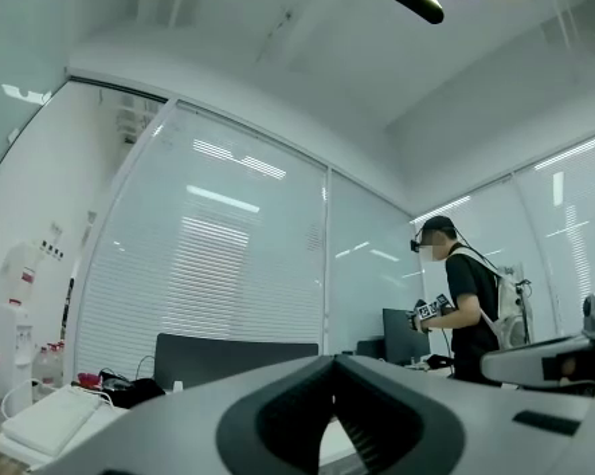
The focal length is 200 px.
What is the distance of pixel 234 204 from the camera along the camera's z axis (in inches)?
45.07

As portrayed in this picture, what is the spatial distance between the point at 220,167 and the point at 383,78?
217.3 centimetres

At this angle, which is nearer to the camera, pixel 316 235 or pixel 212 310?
pixel 212 310

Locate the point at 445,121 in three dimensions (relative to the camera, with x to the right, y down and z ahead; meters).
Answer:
(1.721, -1.479, 1.914)

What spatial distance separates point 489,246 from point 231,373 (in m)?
2.154

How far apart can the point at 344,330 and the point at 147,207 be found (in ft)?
4.233

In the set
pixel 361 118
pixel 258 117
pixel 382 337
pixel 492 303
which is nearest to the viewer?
pixel 492 303

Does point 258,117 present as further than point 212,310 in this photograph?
Yes

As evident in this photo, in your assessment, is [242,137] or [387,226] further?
[387,226]

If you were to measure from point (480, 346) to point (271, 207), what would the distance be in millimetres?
1365

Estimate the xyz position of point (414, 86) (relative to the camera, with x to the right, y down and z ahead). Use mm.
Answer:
(1337, -1905, 1943)

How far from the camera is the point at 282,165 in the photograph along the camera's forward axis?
1.439 meters

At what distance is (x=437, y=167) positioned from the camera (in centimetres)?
194.8

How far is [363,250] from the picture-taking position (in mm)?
1502

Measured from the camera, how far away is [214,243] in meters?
1.010

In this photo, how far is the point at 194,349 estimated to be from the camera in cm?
75.3

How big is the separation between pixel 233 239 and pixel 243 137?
0.762m

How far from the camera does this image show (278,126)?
1499 mm

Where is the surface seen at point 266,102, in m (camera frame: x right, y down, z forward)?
(-0.276, -1.103, 1.535)

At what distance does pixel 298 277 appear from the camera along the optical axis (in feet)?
3.831

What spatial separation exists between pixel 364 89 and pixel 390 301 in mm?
2436

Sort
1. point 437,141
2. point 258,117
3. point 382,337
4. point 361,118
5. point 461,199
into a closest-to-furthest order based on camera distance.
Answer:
1. point 382,337
2. point 258,117
3. point 461,199
4. point 437,141
5. point 361,118

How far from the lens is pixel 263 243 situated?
3.760 feet
